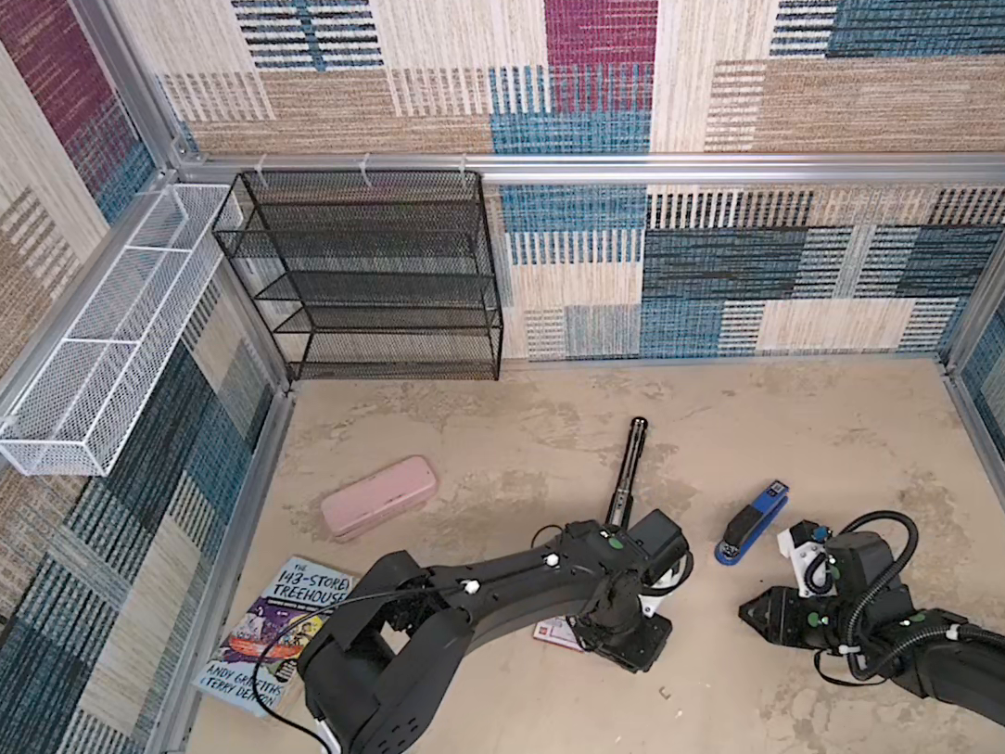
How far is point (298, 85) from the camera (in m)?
0.89
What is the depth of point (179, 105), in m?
0.90
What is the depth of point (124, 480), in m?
0.85
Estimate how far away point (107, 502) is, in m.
0.82
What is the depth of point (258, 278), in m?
1.12
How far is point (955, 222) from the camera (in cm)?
108.9
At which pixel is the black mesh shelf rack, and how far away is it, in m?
(362, 275), 1.127 m
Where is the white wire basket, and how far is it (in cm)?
(80, 404), 71.9 cm
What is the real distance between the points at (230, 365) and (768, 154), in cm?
87.7
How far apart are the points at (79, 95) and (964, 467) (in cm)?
128.4
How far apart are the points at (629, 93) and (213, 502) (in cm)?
83.1
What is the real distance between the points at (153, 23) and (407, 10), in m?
0.30
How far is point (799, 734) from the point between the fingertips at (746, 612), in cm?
15.3
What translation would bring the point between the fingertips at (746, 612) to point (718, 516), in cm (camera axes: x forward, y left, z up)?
14.1, 1.1, 10.7
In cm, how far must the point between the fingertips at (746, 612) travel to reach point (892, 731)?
21.5
